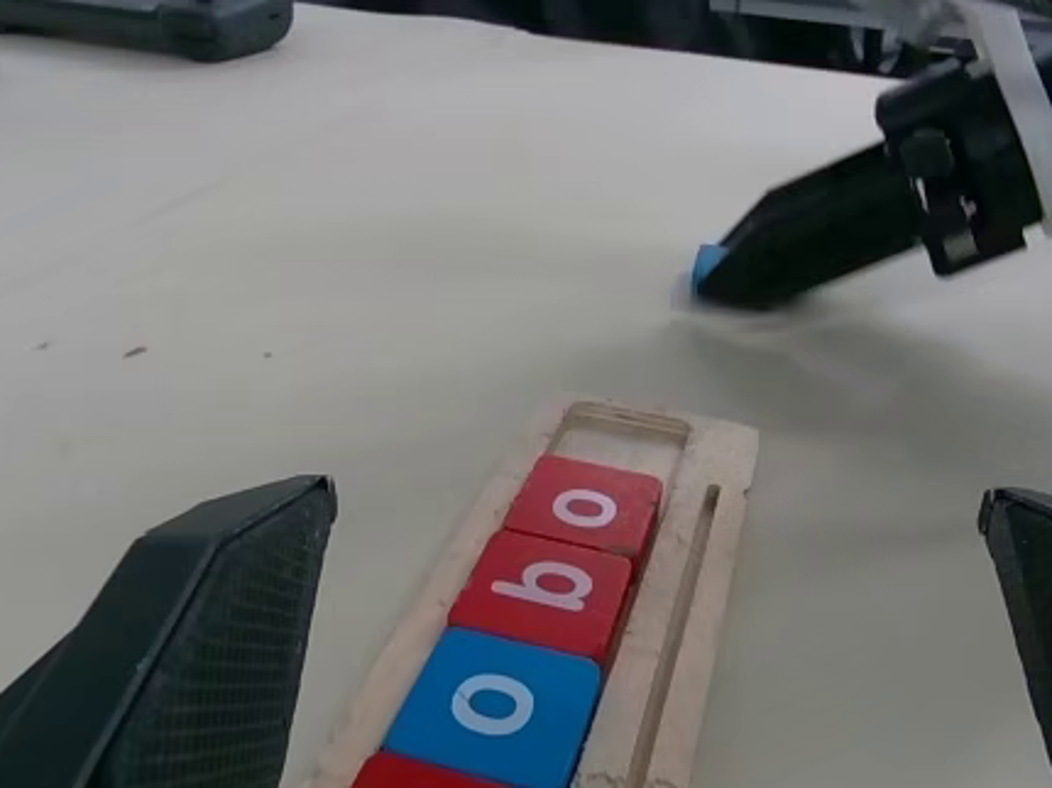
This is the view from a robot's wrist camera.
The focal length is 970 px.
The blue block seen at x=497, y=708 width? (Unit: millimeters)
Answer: About 31 mm across.
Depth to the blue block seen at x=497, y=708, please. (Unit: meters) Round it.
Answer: Close to 0.17 m.
